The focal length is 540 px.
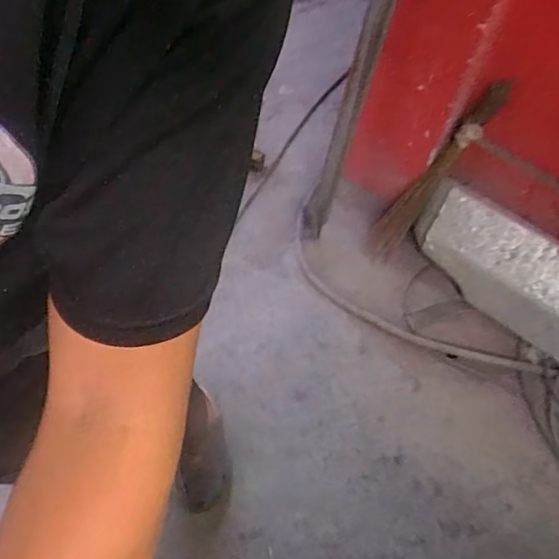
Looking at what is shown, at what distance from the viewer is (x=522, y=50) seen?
102.1 cm

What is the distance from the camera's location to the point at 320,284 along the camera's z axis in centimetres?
140.5

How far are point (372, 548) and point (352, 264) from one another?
65.0 centimetres

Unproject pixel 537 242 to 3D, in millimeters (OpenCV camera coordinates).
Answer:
(565, -81, 1189)

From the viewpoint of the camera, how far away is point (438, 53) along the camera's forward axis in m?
1.026

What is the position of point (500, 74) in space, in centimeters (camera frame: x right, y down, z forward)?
(45.2, -41.9, 111.1)

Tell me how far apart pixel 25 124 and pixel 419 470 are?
1161 mm

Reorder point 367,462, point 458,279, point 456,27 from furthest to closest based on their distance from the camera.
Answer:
1. point 458,279
2. point 367,462
3. point 456,27

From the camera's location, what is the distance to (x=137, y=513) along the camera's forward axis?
26.3cm

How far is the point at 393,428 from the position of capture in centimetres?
122.1

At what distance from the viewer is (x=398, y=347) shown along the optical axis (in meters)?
1.296

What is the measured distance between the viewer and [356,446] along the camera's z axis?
121.4cm

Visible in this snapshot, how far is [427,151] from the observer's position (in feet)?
4.003

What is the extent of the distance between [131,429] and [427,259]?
1.174 metres

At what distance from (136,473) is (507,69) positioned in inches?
43.74

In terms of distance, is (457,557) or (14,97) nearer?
(14,97)

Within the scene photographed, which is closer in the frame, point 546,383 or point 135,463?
point 135,463

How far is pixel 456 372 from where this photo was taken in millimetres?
1274

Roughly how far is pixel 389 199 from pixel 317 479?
0.667 metres

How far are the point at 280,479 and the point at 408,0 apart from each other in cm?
99.8

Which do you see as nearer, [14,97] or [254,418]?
[14,97]

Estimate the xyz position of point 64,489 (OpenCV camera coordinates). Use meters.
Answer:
(-0.106, 0.104, 0.268)

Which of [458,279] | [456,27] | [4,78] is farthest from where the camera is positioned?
[458,279]
